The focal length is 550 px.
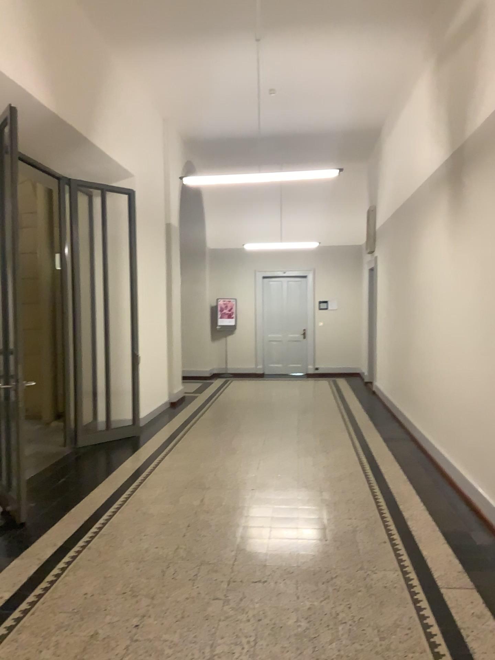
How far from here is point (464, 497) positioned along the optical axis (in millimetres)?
4484

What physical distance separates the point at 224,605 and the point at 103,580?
777 mm

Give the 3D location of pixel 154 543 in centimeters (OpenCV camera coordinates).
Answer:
(-62, 149, 370)

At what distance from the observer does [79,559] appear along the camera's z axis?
3494 mm

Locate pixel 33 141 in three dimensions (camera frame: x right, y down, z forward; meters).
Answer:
(-1.77, -1.50, 4.57)

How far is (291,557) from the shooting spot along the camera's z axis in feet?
11.4

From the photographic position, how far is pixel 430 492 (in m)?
4.60

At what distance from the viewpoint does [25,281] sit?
4.19m

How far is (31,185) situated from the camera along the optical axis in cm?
443

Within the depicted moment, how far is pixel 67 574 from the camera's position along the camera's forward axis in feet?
10.8

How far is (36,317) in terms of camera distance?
14.4 feet

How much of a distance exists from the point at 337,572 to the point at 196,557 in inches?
35.2

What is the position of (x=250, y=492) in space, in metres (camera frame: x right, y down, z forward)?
(0.03, 1.43, 4.65)

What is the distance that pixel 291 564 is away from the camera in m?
3.38

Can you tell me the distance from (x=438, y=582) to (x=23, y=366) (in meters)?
3.26
